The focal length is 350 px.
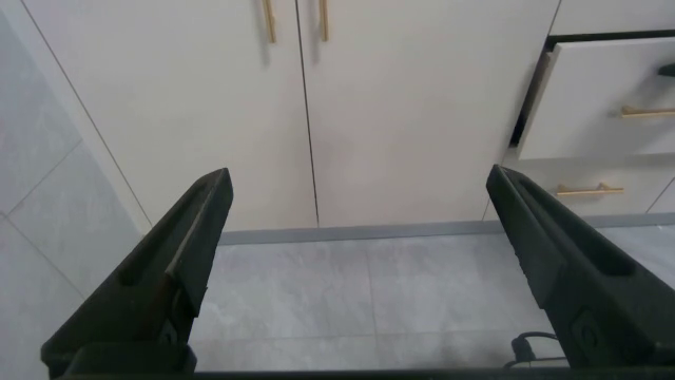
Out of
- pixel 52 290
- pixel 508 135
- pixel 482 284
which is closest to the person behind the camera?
pixel 52 290

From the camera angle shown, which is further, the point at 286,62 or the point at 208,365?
the point at 208,365

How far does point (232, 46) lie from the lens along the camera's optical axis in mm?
558

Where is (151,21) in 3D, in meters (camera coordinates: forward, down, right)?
(0.524, -0.264, -0.285)

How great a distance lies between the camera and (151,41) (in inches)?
21.38

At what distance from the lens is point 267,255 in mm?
960

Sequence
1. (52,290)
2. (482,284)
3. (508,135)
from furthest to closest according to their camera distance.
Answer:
(482,284) → (508,135) → (52,290)

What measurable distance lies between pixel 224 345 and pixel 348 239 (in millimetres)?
419

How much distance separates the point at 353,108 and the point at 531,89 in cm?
34.1

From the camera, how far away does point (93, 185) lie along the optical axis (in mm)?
682

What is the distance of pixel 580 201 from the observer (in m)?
0.881

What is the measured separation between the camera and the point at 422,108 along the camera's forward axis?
2.155ft

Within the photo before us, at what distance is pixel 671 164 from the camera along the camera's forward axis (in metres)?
0.814

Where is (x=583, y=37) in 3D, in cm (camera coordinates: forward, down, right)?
(58.8, -27.0, 42.8)

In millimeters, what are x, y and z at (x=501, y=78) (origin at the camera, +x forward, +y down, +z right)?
(625, -210, 301)

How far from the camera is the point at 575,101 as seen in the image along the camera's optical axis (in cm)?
66.8

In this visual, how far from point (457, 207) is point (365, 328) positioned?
1.223 feet

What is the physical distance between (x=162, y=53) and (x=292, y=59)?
21.0 centimetres

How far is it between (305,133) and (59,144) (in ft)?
1.423

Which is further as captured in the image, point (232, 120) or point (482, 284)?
point (482, 284)

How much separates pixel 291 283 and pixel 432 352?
0.382 meters

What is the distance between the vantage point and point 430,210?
0.860 m
